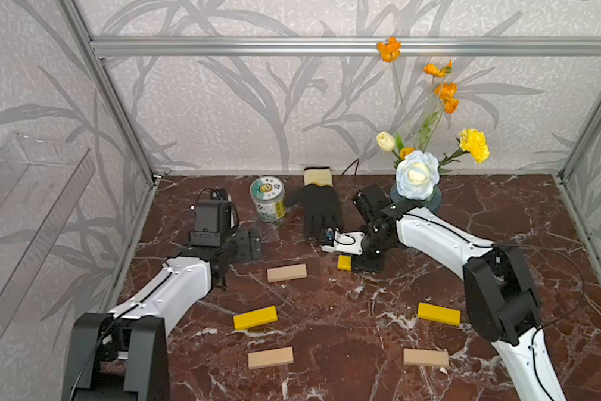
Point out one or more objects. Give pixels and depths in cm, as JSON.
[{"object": "lower left wooden block", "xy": [280, 356], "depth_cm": 89.2}, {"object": "green tin can", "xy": [267, 192], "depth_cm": 108.5}]
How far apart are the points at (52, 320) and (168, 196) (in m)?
0.42
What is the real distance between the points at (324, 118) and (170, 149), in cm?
43.9
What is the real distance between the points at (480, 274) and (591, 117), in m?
0.75
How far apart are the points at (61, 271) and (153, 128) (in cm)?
42.9
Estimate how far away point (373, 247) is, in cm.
90.7
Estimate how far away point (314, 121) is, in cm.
114.4
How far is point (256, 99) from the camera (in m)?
1.09
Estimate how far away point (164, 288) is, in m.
0.56
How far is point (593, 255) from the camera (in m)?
1.11
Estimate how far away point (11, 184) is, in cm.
76.4
